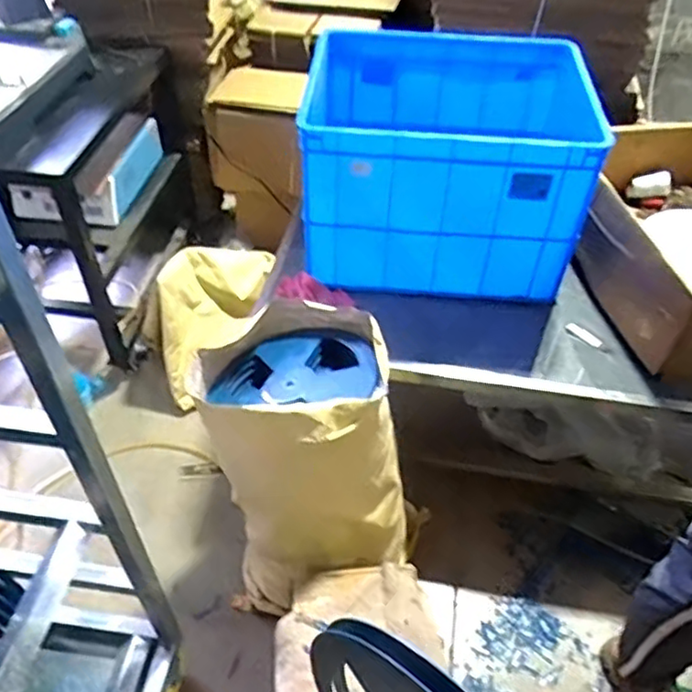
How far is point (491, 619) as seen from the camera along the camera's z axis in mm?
1368

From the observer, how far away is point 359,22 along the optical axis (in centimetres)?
202.1

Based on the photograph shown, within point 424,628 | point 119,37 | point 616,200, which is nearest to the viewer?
point 424,628

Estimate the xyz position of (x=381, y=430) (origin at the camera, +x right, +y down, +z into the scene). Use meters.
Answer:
(0.062, 0.148, 1.166)

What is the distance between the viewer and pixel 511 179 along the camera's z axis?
1222mm

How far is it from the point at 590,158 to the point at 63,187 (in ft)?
3.455

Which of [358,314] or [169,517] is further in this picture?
[169,517]

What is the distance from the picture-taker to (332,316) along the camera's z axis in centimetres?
123.7

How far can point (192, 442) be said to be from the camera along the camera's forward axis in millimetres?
1638

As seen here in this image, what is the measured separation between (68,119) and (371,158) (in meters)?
0.762

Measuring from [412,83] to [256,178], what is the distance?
0.597 m

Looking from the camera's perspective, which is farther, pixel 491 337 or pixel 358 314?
pixel 491 337

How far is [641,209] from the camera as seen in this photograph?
1.530 meters

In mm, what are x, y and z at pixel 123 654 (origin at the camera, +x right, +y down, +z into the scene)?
(-393, 543, 1173)

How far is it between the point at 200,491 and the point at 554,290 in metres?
0.940

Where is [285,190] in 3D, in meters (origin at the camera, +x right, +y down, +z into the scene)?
(-0.179, -0.456, 1.954)

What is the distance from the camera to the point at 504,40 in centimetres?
134.3

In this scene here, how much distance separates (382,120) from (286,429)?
935 mm

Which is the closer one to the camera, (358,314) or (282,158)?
(358,314)

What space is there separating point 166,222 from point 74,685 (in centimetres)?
129.8

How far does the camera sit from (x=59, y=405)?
70.8 centimetres

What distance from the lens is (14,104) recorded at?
54.96 inches

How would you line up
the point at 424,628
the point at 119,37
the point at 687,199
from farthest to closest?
the point at 119,37, the point at 687,199, the point at 424,628
